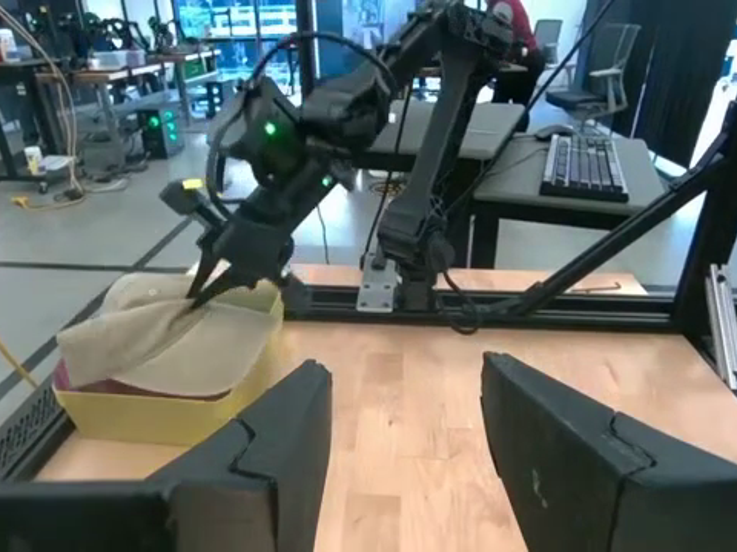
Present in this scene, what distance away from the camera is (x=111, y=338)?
0.48 meters

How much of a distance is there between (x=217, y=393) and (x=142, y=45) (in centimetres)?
524.9

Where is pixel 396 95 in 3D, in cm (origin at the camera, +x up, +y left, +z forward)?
(18.7, -2.9, 51.7)

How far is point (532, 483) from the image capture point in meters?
0.08

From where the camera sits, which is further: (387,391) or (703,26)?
(703,26)

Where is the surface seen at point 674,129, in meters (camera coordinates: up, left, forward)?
(1.075, -2.243, 3.680)

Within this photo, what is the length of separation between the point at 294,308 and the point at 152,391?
0.16 meters

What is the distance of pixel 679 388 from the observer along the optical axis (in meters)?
0.58

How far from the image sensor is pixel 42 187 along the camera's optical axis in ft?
13.23

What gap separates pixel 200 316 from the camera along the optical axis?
0.55m

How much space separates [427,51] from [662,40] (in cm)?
410.8

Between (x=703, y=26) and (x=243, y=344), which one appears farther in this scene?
(x=703, y=26)

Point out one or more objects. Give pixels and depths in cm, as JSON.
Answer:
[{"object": "maroon hat", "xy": [131, 390], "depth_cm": 48.9}]

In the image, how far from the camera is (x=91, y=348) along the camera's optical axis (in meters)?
0.47

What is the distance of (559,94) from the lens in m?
4.66

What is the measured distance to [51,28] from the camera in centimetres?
392.0

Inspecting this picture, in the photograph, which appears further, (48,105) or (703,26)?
(48,105)

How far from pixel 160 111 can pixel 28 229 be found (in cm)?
195.2
